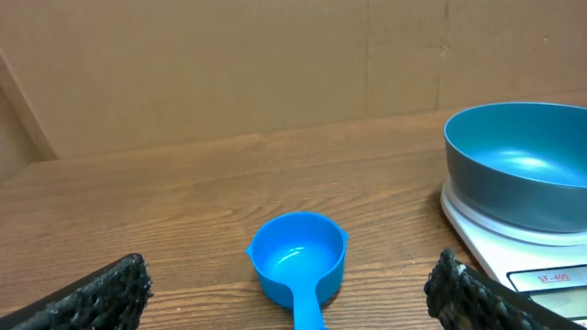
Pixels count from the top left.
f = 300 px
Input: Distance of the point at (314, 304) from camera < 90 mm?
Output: no
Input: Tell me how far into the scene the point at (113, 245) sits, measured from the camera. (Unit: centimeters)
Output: 37.1
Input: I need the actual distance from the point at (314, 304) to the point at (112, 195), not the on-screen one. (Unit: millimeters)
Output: 406
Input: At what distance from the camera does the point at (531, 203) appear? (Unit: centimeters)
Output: 23.5
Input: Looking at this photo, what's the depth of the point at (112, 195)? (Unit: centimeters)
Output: 47.5
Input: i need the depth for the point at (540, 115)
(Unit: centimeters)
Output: 33.0
